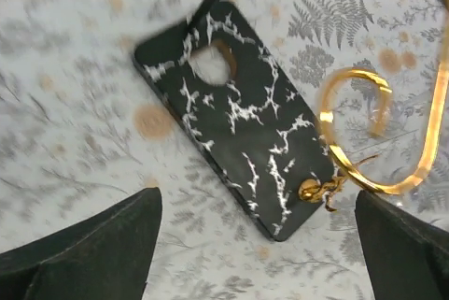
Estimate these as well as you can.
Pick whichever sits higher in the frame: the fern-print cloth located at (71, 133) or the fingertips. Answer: the fern-print cloth located at (71, 133)
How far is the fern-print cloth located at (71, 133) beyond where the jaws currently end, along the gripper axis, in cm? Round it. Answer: around 16 centimeters
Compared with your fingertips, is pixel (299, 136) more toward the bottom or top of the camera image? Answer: top
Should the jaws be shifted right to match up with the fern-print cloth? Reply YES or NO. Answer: NO
